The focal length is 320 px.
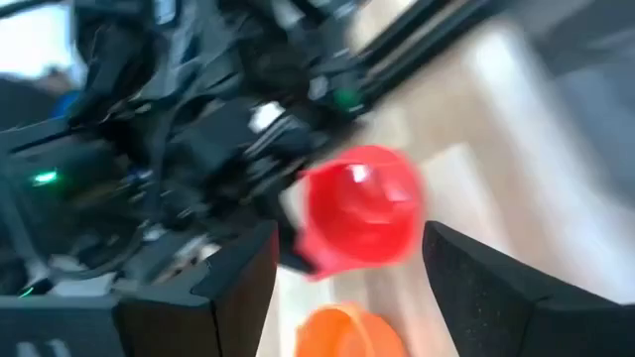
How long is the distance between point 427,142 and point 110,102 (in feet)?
0.89

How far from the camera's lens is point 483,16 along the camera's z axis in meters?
0.30

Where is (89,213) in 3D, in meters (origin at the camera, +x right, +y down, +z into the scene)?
(-0.164, 0.024, 0.227)

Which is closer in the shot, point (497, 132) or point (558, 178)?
point (558, 178)

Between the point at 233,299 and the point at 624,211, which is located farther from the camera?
the point at 624,211

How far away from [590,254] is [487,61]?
0.587ft

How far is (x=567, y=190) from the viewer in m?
0.21

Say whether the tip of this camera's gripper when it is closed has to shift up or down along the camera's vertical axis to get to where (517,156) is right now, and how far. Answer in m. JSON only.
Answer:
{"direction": "up", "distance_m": 0.037}

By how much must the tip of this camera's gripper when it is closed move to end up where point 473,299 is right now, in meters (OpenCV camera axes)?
(0.028, 0.011, -0.031)

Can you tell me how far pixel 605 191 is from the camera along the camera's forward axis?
0.640 feet

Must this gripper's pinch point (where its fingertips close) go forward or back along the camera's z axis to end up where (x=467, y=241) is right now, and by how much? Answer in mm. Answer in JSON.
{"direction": "back", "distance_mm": 23}

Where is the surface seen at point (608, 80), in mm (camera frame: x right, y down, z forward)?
(193, -66, 211)

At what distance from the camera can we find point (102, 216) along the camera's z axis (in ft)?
0.76

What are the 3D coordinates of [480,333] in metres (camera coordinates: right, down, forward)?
(0.039, 0.037, 0.076)

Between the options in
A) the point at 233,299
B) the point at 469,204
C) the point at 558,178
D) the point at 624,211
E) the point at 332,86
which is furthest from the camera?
the point at 332,86

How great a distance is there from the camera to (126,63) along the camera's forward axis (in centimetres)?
24.2

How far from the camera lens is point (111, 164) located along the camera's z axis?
23.7 centimetres

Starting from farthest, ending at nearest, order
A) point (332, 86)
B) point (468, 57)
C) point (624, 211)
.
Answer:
point (332, 86), point (468, 57), point (624, 211)

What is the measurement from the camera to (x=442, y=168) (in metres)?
0.28

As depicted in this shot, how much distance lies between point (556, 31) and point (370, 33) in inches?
8.97

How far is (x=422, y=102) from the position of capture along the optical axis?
32.6 cm

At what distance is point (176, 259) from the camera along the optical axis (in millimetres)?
235

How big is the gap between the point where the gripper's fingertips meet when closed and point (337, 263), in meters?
0.14

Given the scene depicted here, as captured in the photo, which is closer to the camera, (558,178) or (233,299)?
(233,299)

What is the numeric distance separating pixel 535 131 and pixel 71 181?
0.34 meters

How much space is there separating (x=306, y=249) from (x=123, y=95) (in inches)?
7.31

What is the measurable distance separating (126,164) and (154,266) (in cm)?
8.2
